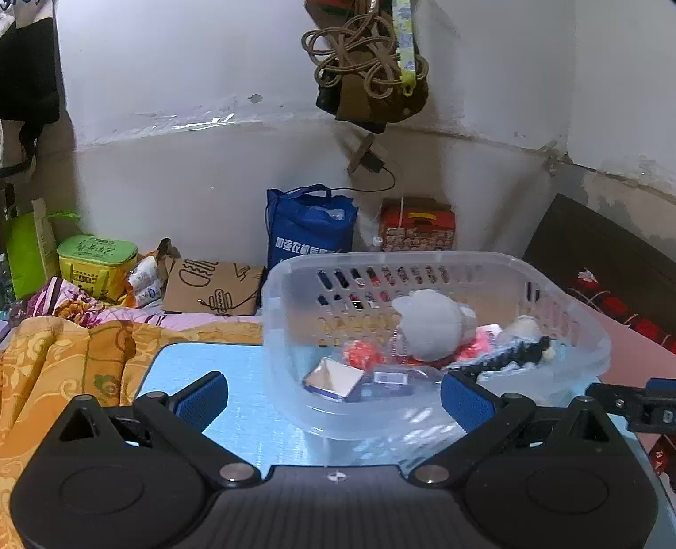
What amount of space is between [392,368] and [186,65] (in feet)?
3.22

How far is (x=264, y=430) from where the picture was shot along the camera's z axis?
0.28 metres

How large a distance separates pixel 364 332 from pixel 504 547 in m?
0.32

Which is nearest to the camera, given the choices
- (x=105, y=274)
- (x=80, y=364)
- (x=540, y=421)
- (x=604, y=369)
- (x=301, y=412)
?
(x=540, y=421)

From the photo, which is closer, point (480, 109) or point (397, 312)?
point (397, 312)

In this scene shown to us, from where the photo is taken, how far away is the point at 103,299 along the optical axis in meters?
0.85

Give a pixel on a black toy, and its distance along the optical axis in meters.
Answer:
(511,357), 0.265 meters

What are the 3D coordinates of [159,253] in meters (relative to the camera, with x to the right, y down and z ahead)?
(-0.584, -0.078, 0.972)

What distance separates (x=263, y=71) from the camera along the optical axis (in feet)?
2.67

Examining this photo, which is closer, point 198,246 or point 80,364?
point 80,364

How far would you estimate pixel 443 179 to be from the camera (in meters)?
1.08

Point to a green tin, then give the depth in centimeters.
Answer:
(97,256), 83.2 centimeters

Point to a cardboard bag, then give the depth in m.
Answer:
[212, 287], 0.996 m

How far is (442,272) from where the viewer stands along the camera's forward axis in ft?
1.13

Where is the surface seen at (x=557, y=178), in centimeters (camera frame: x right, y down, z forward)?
(92.5, -42.4, 112.7)

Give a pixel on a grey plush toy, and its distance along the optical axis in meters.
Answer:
(431, 326), 0.308 meters

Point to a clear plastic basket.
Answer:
(422,262)

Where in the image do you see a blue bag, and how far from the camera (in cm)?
(309, 229), 91.9 cm

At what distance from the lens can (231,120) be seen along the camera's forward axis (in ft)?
2.85

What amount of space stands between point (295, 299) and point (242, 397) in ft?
0.39

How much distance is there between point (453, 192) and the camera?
1104mm

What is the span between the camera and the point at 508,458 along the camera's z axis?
0.175 feet

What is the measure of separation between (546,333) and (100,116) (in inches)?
47.73
